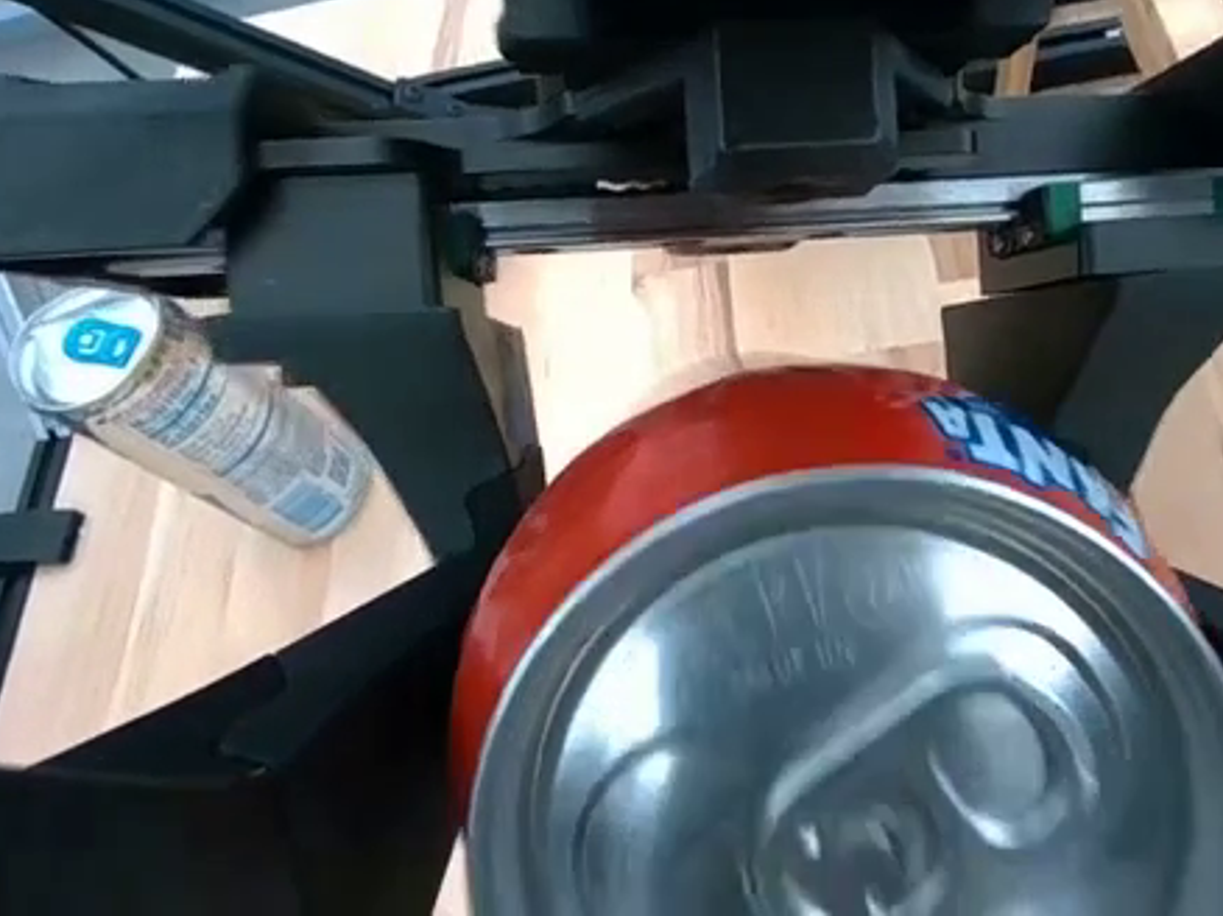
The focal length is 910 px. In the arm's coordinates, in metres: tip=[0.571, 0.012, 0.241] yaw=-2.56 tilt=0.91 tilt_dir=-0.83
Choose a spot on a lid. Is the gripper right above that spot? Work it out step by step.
Lid: at (872, 707)
Going straight down, the gripper lands at: (798, 573)
Error right in the image ≈ 0.009 m
Error up in the image ≈ -0.025 m
Image right, in the arm's axes = (cos(yaw), sin(yaw)) = (cos(-2.56), sin(-2.56)) = (-0.836, -0.549)
Image up, in the arm's axes = (-sin(yaw), cos(yaw)) = (0.549, -0.836)
Move = error right × image right + error up × image up = 0.009 × (-0.836, -0.549) + (-0.025) × (0.549, -0.836) = (-0.021, 0.016) m
Goal = tip + move = (0.571, 0.012) + (-0.021, 0.016) = (0.550, 0.028) m
Distance to move = √((-0.021)² + 0.016²) = 0.026 m
Lined up (within 0.02 m)? 0.026 ≥ 0.02, so no
